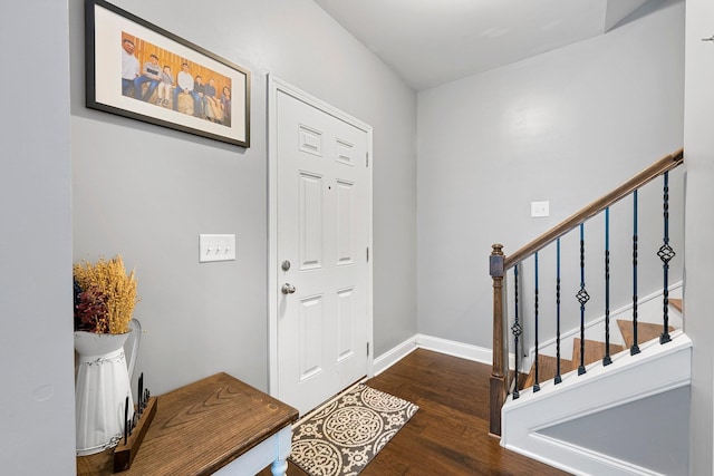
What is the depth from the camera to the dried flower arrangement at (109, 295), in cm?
92.6
